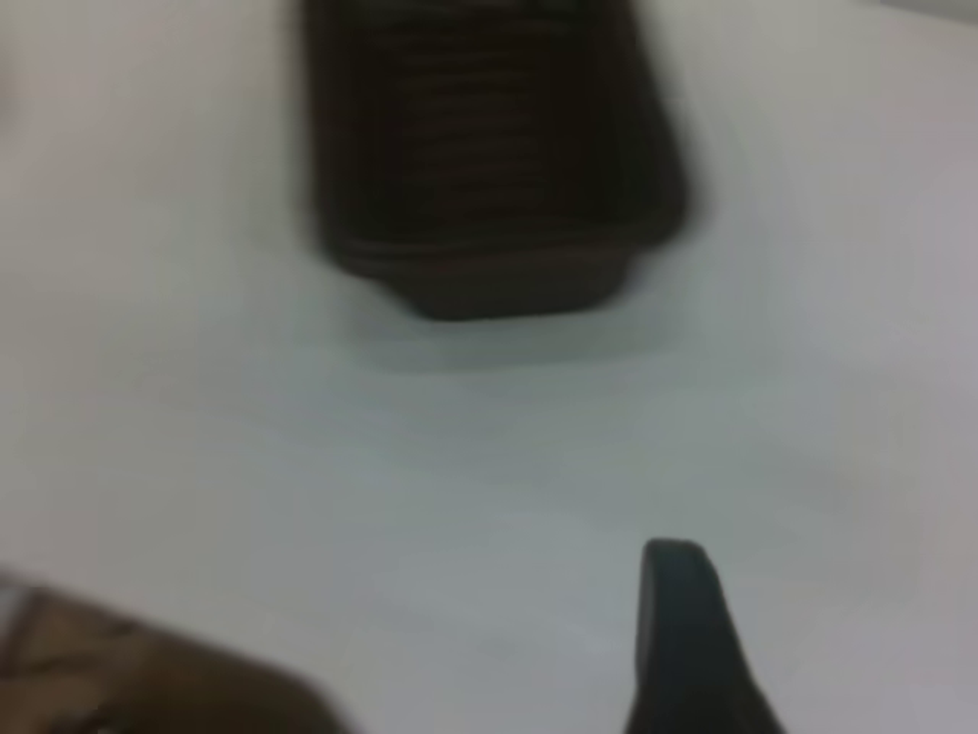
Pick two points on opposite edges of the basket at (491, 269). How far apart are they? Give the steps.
Actual size ≈ 18.9 cm
Edge pixels: (310, 160), (682, 160)
Size in the image = 682 - 310 = 372 px
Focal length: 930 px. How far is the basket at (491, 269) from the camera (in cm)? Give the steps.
Distance = focal length × actual size / size in the image = 930 × 18.9 / 372 = 47.2 cm
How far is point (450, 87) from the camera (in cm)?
61.9
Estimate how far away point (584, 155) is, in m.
0.589
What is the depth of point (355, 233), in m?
0.450
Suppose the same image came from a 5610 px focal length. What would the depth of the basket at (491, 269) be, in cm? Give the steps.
Distance = focal length × actual size / size in the image = 5610 × 18.9 / 372 = 285.0 cm
